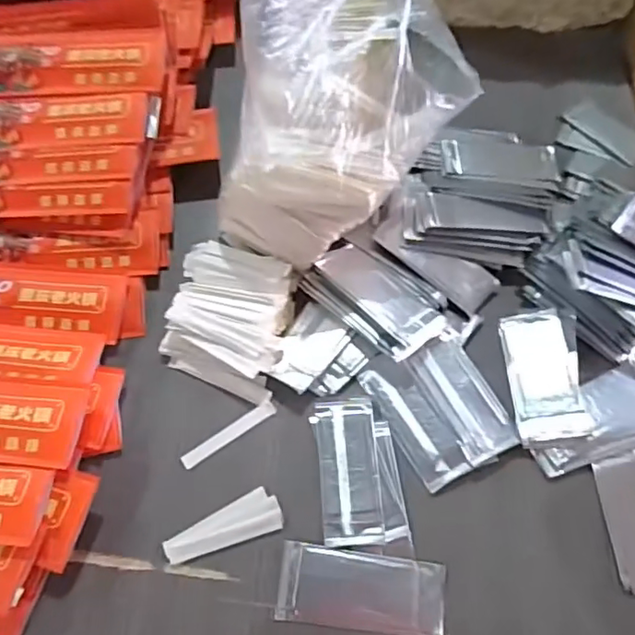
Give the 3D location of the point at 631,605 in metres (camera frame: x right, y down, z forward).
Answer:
(0.234, 0.217, 0.424)

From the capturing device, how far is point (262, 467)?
0.471m

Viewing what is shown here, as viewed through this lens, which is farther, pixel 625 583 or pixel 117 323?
pixel 117 323

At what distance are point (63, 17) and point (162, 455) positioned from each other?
47.1 cm

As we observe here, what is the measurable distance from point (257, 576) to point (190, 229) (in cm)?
49.7

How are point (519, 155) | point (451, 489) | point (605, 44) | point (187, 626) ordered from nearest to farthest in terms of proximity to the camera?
point (187, 626) → point (451, 489) → point (519, 155) → point (605, 44)

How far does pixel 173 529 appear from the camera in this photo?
1.469 ft

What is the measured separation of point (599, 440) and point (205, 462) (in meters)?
0.329

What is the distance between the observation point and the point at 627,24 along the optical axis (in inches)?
28.62

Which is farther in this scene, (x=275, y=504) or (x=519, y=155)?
(x=519, y=155)

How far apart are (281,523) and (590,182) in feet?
1.513

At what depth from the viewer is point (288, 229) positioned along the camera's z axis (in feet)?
1.646

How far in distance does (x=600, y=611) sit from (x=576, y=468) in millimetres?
107

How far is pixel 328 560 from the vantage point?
43.3cm

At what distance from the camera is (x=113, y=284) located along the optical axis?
53.7 cm

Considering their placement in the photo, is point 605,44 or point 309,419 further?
point 605,44

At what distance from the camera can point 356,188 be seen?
470 mm

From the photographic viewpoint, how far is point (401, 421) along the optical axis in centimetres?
48.9

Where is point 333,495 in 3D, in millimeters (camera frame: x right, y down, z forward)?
(12, 146, 456)

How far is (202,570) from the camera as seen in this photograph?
1.416ft

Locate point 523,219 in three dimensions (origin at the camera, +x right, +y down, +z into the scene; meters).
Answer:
(0.197, -0.092, 0.564)

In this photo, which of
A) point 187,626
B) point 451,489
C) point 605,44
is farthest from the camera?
point 605,44

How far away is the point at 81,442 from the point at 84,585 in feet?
0.367
